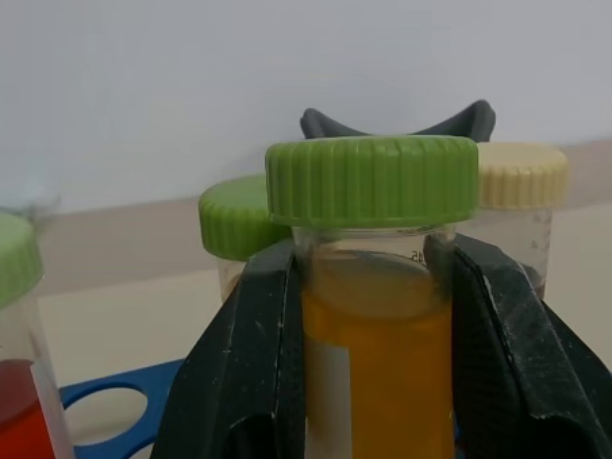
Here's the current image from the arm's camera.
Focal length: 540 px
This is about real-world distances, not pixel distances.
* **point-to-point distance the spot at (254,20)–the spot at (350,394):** 19.2 in.
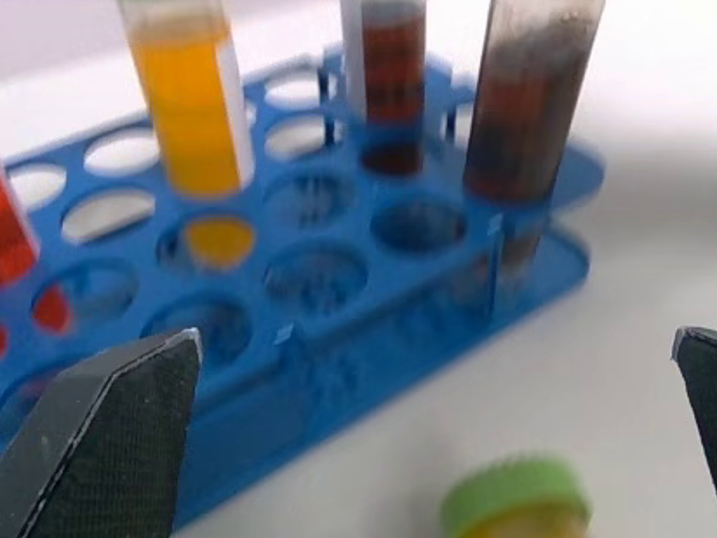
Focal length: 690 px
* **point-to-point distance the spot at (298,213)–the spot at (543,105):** 3.2 in.
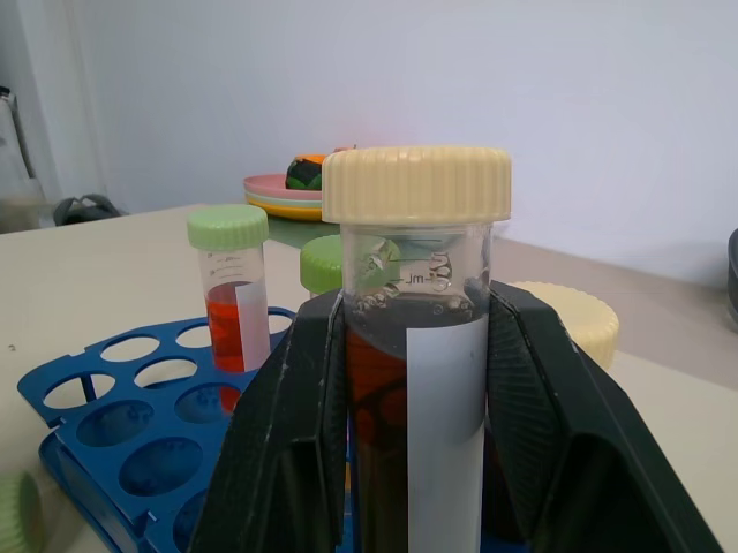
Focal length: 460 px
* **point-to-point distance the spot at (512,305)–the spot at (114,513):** 5.8 in.
